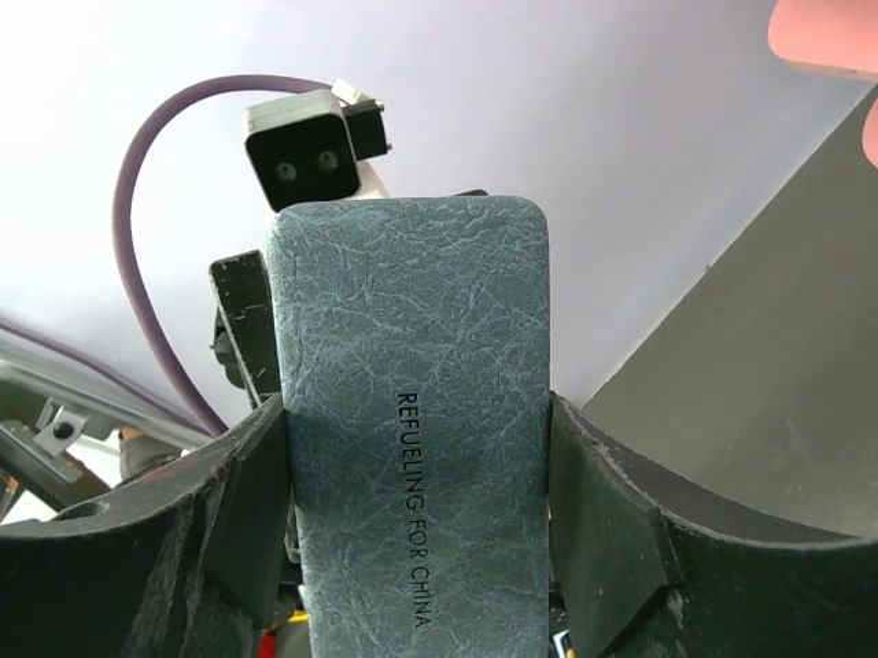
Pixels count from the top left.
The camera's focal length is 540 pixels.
> Give me the range from the camera to the grey-blue case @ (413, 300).
approx. 12.0 cm
> For alignment with the grey-blue case, what lateral step should the arm take?
left 0.2 cm
